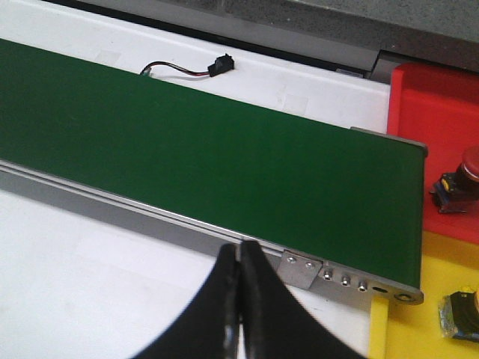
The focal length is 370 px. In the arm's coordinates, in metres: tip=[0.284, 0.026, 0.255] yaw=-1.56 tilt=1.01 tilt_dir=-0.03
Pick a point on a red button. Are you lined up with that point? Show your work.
Red button: pixel (471, 153)
Where the gripper would land, going straight down: below the image
Error right in the image ≈ 0.229 m
Error up in the image ≈ 0.181 m
Image right, in the arm's axes = (cos(yaw), sin(yaw)) = (cos(-1.56), sin(-1.56)) = (0.011, -1.000)
Image up, in the arm's axes = (-sin(yaw), cos(yaw)) = (1.000, 0.011)
Move = error right * image right + error up * image up = 0.229 * (0.011, -1.000) + 0.181 * (1.000, 0.011) = (0.184, -0.227) m
Goal = tip + move = (0.284, 0.026) + (0.184, -0.227) = (0.468, -0.201) m
Length of the move = sqrt(0.184^2 + (-0.227)^2) = 0.292 m
Lined up (within 0.02 m)? 0.292 >= 0.02, so no
